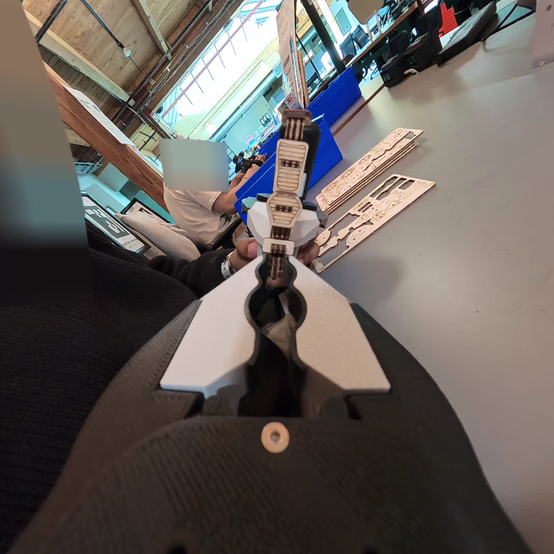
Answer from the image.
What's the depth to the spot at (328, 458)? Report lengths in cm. It's about 4.7 centimeters away.
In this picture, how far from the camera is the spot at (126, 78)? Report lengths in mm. Estimated at 4459 millimeters.
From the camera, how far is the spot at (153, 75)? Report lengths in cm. Maybe 469.9 centimeters.
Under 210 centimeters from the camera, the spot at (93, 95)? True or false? false
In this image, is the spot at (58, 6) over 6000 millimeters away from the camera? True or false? false
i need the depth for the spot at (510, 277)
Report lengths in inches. It's about 6.0 inches away.
